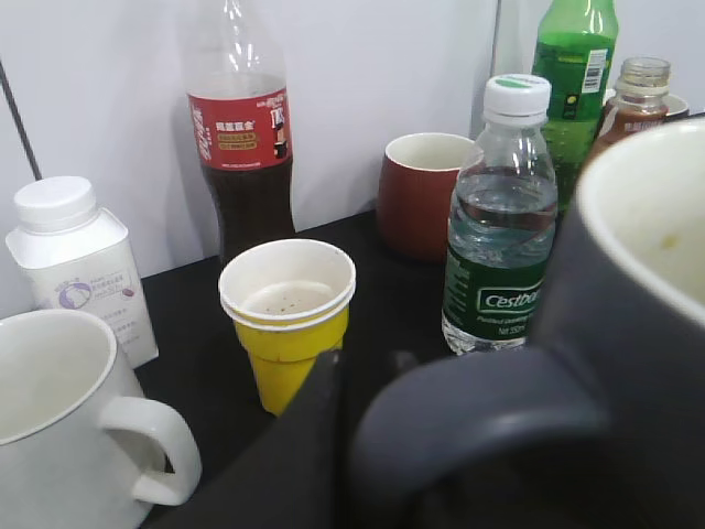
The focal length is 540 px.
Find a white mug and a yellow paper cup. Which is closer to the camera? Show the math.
White mug: at (66, 431), depth ~ 20.3 cm
Yellow paper cup: at (289, 320), depth ~ 24.8 cm
Comparison: 20.3 < 24.8
Closer: white mug
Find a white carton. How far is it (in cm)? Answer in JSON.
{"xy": [77, 266], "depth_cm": 28.4}
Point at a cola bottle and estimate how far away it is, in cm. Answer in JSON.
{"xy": [240, 144], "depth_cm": 31.3}
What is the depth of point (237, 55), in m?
0.30
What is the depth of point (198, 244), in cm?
42.6
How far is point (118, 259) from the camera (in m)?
0.30
